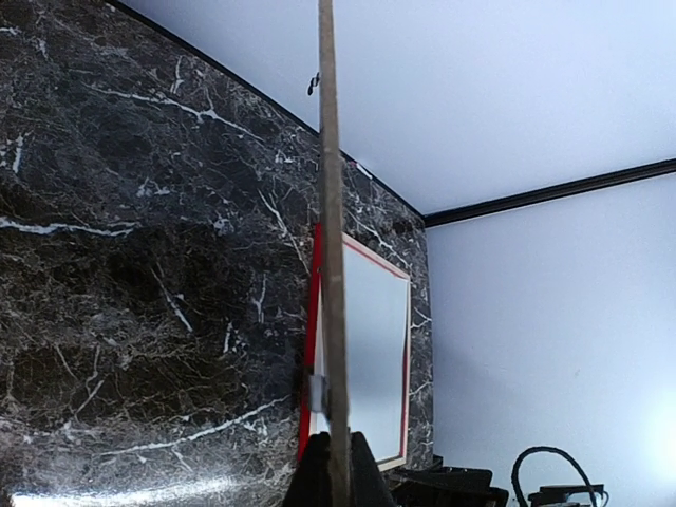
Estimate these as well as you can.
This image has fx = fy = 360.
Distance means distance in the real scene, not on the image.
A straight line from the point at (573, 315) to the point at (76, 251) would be 40.8 in long.
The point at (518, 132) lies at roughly 26.8 in from the camera.
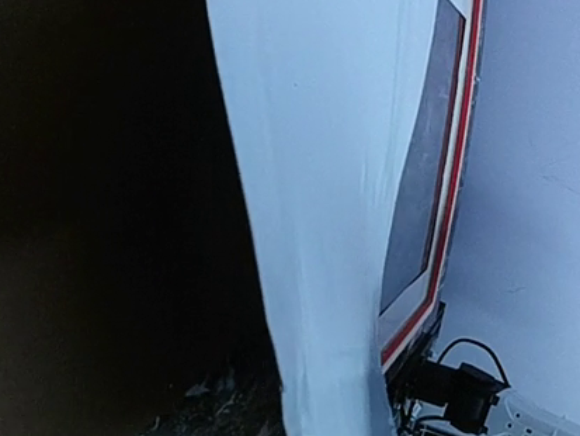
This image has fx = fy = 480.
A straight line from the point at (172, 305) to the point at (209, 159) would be 2.3 in long.
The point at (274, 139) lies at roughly 8.1 in from the camera.
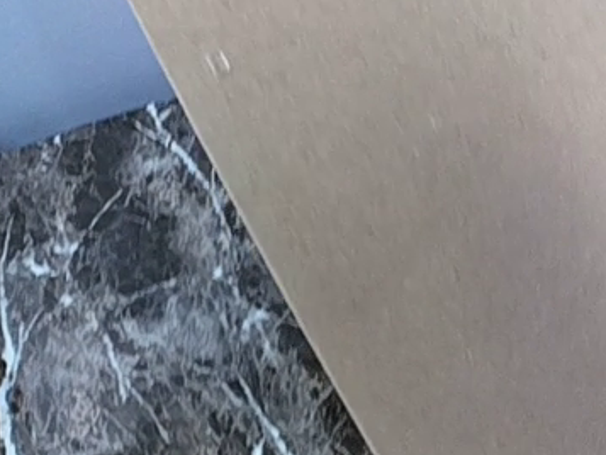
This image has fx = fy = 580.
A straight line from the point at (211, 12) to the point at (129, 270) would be 11.7 in long.
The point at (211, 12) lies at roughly 4.4 in from the camera.
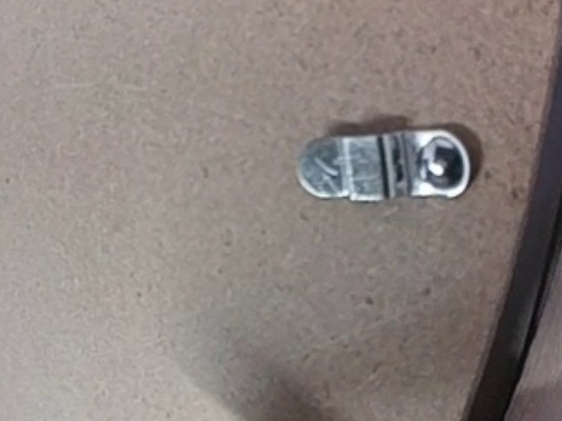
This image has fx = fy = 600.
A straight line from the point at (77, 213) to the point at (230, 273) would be 2.4 in long.
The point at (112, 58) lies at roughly 5.3 in from the camera.
